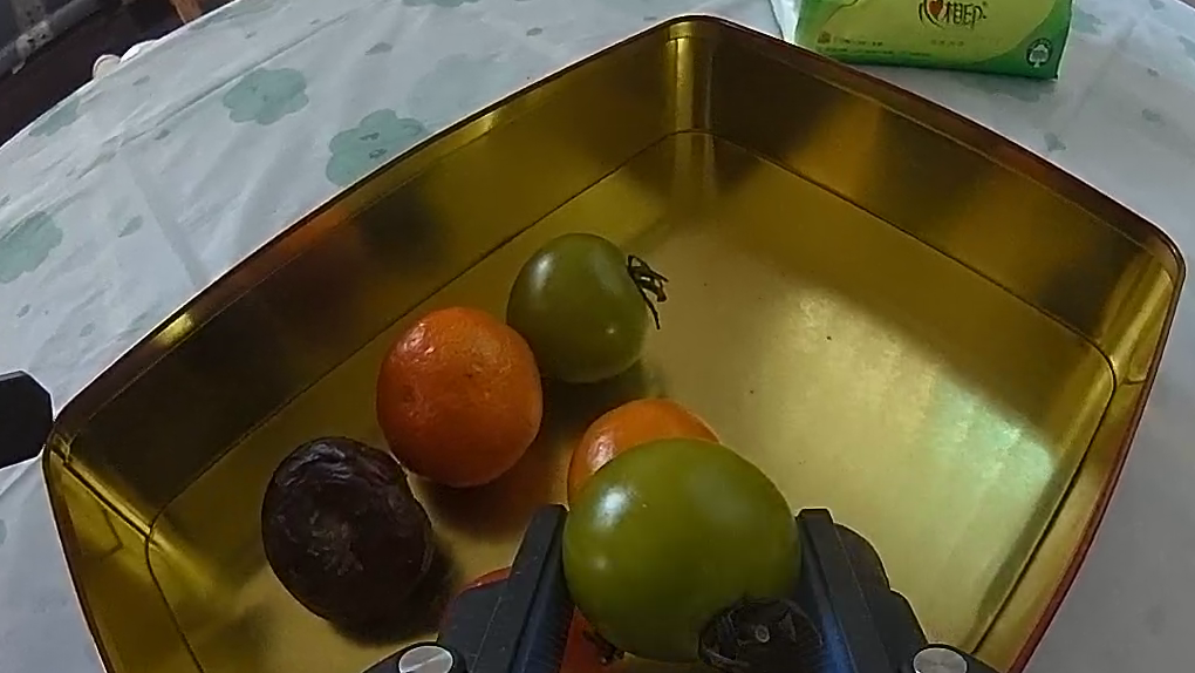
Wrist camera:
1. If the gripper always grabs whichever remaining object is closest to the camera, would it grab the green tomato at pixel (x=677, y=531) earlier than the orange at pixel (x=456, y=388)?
yes
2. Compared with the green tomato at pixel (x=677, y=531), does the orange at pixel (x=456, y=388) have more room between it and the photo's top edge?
no
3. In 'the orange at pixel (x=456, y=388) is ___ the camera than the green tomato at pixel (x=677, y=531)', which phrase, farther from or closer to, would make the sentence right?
farther from
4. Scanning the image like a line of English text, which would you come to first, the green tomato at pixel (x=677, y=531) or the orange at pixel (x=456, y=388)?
the orange
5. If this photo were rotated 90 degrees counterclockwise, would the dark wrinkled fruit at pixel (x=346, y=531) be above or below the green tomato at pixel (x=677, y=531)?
below
